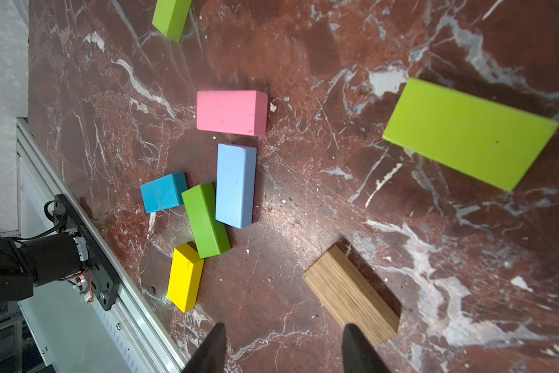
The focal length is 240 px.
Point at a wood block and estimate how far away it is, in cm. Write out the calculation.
Location: (352, 300)
Edges: (333, 316), (370, 285)
Apparent size = √((370 - 333)² + (316 - 285)²) = 48 px
Actual size ≈ 3.1 cm
Depth = focal length · actual size / apparent size = 240 · 3.1 / 48 = 15.5 cm
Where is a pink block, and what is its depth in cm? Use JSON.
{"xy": [232, 112], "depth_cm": 18.1}
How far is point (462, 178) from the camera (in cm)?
12.7
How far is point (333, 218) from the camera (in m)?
0.168
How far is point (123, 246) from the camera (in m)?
0.329
